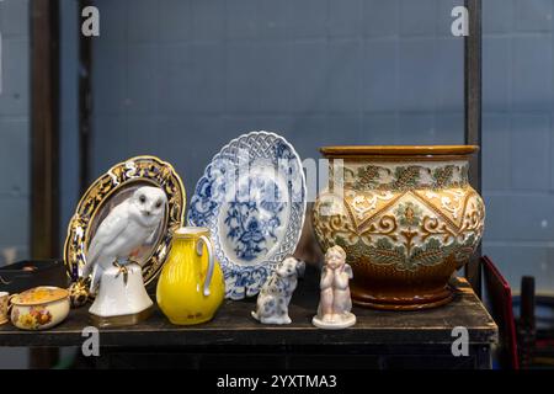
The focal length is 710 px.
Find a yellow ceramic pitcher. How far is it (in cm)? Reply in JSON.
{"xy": [191, 278], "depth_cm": 95.9}
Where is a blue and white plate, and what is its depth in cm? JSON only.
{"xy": [251, 208], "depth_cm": 109.9}
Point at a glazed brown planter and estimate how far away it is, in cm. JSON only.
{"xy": [400, 221], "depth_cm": 96.7}
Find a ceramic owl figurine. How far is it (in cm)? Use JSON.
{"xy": [121, 255], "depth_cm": 100.0}
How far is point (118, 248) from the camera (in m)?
0.99
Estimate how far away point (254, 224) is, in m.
1.09
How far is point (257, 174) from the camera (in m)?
1.11
